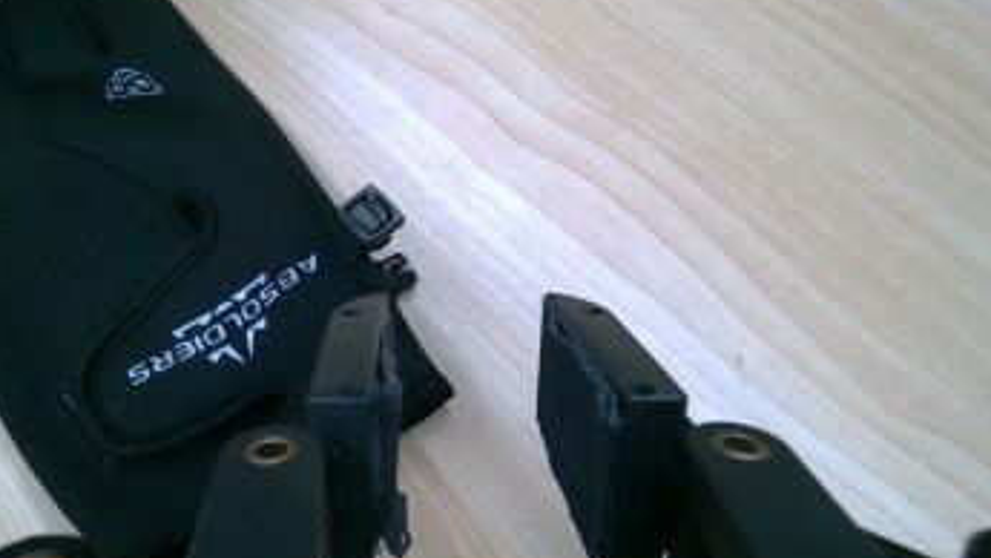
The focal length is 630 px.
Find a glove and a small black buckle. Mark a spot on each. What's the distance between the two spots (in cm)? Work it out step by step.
Glove: at (145, 263), depth ≈ 15.5 cm
Small black buckle: at (369, 211), depth ≈ 16.0 cm
Difference in the image plane ≈ 5.7 cm
Depth difference = 16.0 - 15.5 = 0.5 cm
Total distance = sqrt(difference in the image plane^2 + depth difference^2) = sqrt(5.7^2 + 0.5^2) = 5.7 cm
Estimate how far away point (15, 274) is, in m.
0.159
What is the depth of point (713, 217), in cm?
19.4
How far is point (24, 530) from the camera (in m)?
0.161
